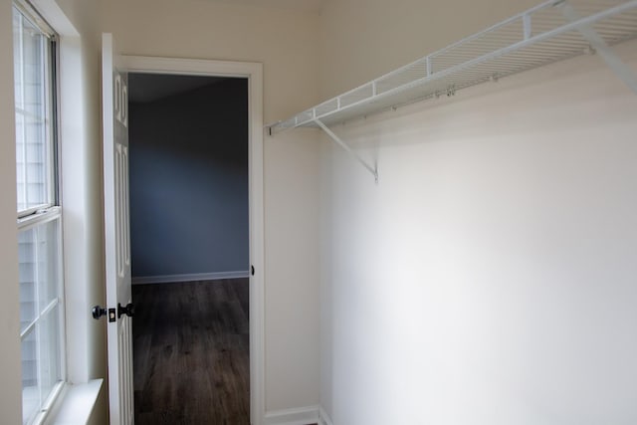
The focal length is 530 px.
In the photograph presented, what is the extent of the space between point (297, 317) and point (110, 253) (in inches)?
55.6

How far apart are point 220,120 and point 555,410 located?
21.9 feet

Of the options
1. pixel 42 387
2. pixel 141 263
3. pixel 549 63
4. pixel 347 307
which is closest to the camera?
pixel 549 63

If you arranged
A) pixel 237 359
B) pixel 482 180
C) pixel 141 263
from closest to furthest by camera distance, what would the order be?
pixel 482 180
pixel 237 359
pixel 141 263

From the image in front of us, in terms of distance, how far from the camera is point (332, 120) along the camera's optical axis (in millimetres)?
2549

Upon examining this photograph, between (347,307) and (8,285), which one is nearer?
(8,285)

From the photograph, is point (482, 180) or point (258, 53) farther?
point (258, 53)

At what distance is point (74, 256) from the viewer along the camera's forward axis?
2.24m

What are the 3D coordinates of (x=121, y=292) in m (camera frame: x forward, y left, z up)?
(2.38, 0.88, -0.36)

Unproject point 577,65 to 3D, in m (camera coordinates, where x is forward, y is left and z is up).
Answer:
(1.12, -0.55, 0.31)

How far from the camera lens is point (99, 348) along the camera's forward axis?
2598mm

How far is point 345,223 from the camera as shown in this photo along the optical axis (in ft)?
8.91

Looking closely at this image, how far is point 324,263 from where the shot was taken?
123 inches

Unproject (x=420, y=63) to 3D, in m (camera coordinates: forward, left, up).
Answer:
(1.15, -0.22, 0.32)

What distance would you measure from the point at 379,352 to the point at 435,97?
1.14 metres

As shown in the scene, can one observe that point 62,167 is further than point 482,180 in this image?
Yes

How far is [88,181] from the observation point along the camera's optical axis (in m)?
2.36

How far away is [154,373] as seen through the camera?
164 inches

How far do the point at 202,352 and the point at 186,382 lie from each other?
0.66m

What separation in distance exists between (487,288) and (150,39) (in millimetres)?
2275

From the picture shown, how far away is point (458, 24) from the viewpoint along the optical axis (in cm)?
160

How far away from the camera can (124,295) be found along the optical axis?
2518 mm

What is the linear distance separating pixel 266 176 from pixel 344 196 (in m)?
0.62
